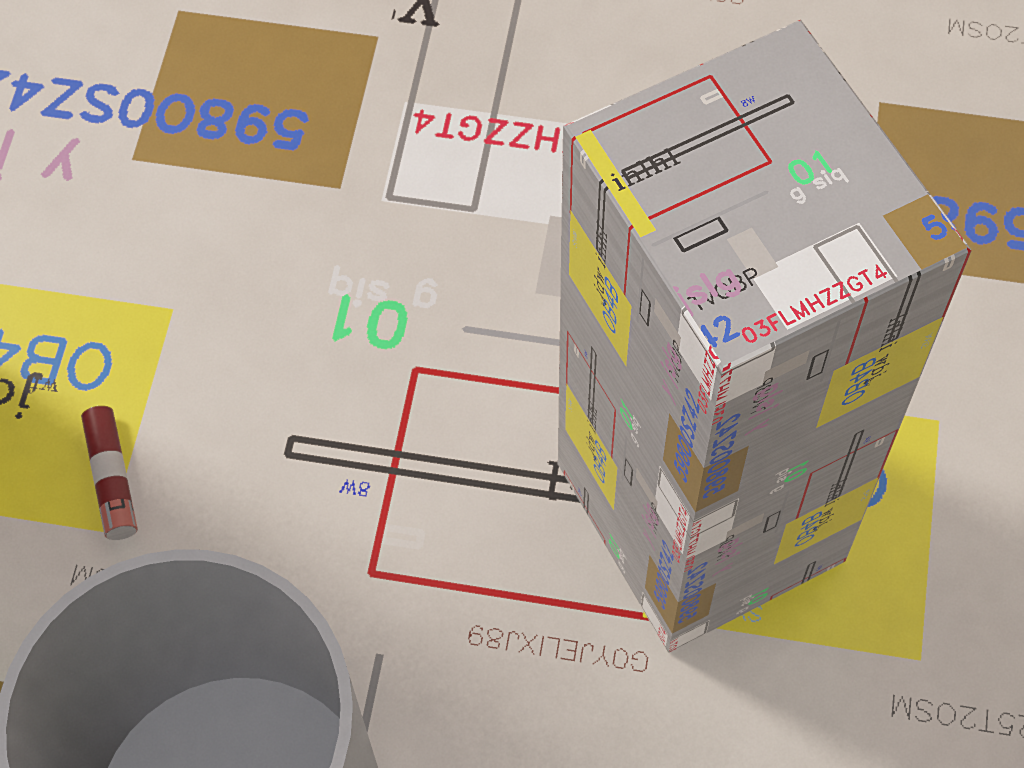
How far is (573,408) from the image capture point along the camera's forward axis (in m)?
0.542

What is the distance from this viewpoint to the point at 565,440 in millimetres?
571

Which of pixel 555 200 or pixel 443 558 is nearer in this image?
pixel 443 558

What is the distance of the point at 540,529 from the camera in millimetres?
589

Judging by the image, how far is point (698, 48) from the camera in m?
0.671

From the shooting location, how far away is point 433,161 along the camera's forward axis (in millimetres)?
651

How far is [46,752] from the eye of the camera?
1.615 ft

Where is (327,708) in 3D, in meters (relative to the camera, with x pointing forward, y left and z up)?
(0.559, 0.056, -0.098)

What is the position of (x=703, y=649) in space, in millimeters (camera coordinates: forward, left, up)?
(570, -59, -82)

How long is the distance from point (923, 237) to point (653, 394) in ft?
0.263

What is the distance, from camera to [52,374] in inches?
24.25

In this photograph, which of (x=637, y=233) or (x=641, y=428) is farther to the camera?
(x=641, y=428)

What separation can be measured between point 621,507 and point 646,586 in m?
0.030

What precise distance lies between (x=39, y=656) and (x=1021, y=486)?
31.1cm

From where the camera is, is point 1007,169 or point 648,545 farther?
point 1007,169

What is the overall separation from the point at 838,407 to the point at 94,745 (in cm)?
23.8

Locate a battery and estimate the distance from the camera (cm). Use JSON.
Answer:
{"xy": [109, 473], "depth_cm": 58.8}

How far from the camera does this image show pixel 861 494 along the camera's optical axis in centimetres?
52.7
